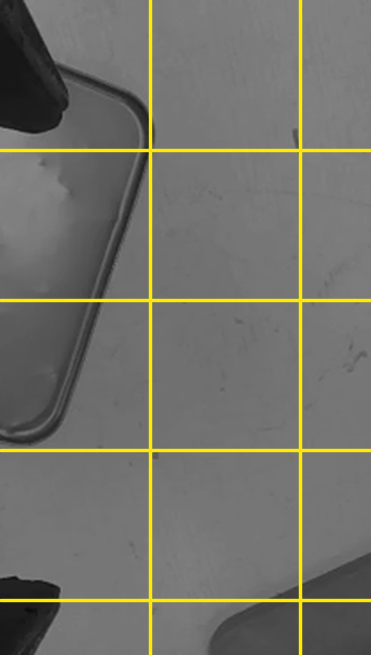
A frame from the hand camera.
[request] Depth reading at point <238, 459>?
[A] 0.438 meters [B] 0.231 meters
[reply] A
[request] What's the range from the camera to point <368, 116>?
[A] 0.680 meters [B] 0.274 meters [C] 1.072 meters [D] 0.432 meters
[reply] D
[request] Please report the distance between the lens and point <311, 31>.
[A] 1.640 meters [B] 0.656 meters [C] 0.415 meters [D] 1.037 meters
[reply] C
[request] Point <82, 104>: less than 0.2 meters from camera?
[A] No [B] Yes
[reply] A
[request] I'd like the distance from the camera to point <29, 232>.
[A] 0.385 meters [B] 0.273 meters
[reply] A
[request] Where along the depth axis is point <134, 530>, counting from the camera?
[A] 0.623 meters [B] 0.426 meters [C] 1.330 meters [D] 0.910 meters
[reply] B
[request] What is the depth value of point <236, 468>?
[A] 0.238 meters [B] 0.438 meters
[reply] B
